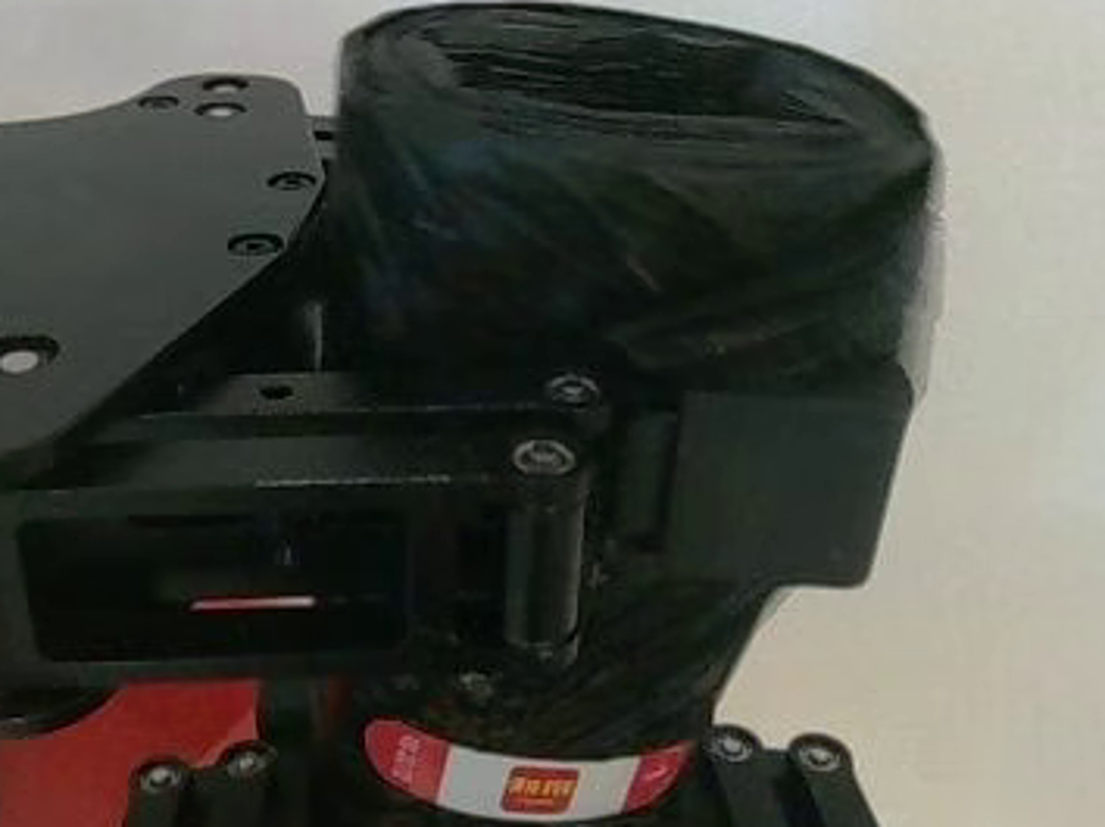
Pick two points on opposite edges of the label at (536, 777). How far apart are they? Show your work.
Physical size ~ 3.3 cm
Edges: (374, 764), (669, 788)
Apparent size = sqrt((669 - 374)**2 + (788 - 764)**2) = 296 px
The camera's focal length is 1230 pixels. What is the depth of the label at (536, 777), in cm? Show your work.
Distance from the camera = focal length * physical size / apparent size = 1230 * 3.3 / 296 = 13.7 cm
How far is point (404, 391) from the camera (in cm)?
10.2
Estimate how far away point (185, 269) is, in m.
0.097
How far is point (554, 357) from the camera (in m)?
0.101
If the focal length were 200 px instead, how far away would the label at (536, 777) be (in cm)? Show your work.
Distance from the camera = focal length * physical size / apparent size = 200 * 3.3 / 296 = 2.2 cm
